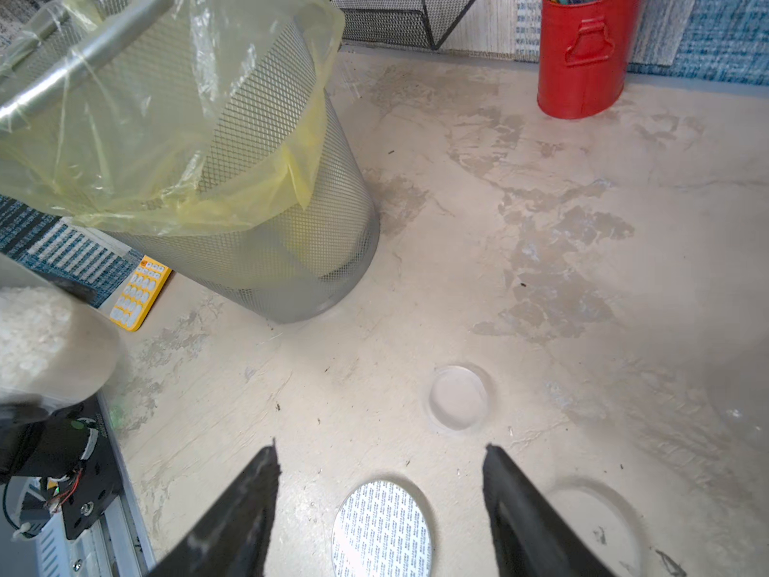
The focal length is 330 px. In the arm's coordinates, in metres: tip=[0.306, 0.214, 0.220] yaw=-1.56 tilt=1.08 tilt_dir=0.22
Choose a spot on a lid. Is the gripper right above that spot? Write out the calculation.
Lid: at (381, 537)
Where the gripper would land: (472, 497)
Offset right in the picture ≈ -0.074 m
Offset up in the picture ≈ -0.026 m
Picture right, in the arm's axes = (cos(yaw), sin(yaw)) = (cos(-1.56), sin(-1.56)) = (0.011, -1.000)
Picture up, in the arm's axes = (-sin(yaw), cos(yaw)) = (1.000, 0.011)
Move = offset right * picture right + offset up * picture up = -0.074 * (0.011, -1.000) + (-0.026) * (1.000, 0.011) = (-0.027, 0.074) m
Goal = tip + move = (0.306, 0.214) + (-0.027, 0.074) = (0.279, 0.288) m
Length of the move = sqrt((-0.027)^2 + 0.074^2) = 0.079 m
Lined up (within 0.02 m)? 0.079 >= 0.02, so no
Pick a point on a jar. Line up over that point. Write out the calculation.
Jar: at (19, 343)
Where the gripper would land: (472, 497)
Offset right in the picture ≈ -0.164 m
Offset up in the picture ≈ 0.047 m
Picture right, in the arm's axes = (cos(yaw), sin(yaw)) = (cos(-1.56), sin(-1.56)) = (0.011, -1.000)
Picture up, in the arm's axes = (-sin(yaw), cos(yaw)) = (1.000, 0.011)
Move = offset right * picture right + offset up * picture up = -0.164 * (0.011, -1.000) + 0.047 * (1.000, 0.011) = (0.045, 0.165) m
Goal = tip + move = (0.306, 0.214) + (0.045, 0.165) = (0.351, 0.379) m
Length of the move = sqrt(0.045^2 + 0.165^2) = 0.171 m
Lined up before the move (within 0.02 m)? 0.171 >= 0.02, so no
